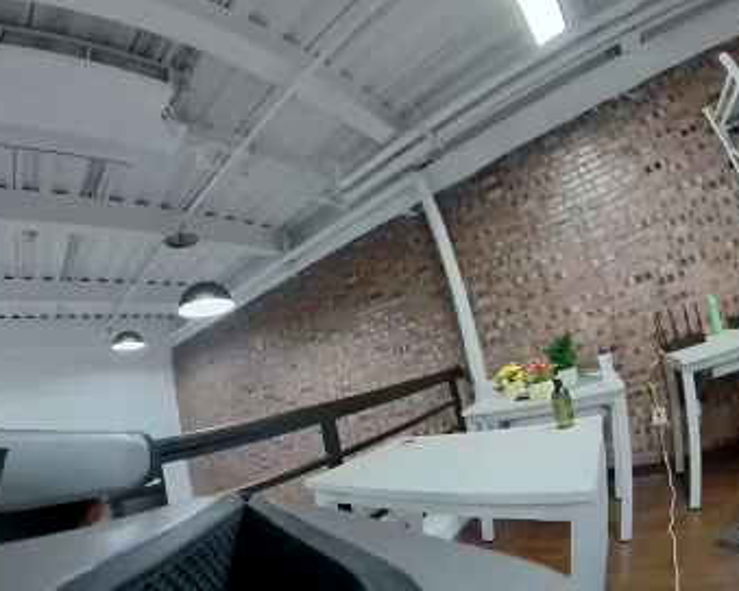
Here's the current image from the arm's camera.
Q1. What's the distance from my viewpoint to the spot at pixel (x=491, y=225), in m?
A1. approximately 2.64 m

Q2. What's the distance from my viewpoint to the spot at pixel (x=452, y=273), in m?
A2. approximately 2.64 m

Q3. What's the distance from my viewpoint to the spot at pixel (x=94, y=203), in m?
A3. approximately 2.11 m

Q4. What's the distance from my viewpoint to the spot at pixel (x=162, y=129), in m?
A4. approximately 1.74 m

Q5. What's the distance from my viewpoint to the spot at pixel (x=105, y=321), in m?
A5. approximately 3.77 m

Q6. What's the distance from my viewpoint to the spot at pixel (x=515, y=262), in m?
A6. approximately 2.53 m

Q7. If you stretched a string from the spot at pixel (x=365, y=234) straight to the spot at pixel (x=515, y=262), how long would it be, in m?
A7. approximately 1.36 m

Q8. how far is the spot at pixel (x=94, y=203) from the spot at pixel (x=162, y=129) in real life
Give it in m.
A8. approximately 1.08 m

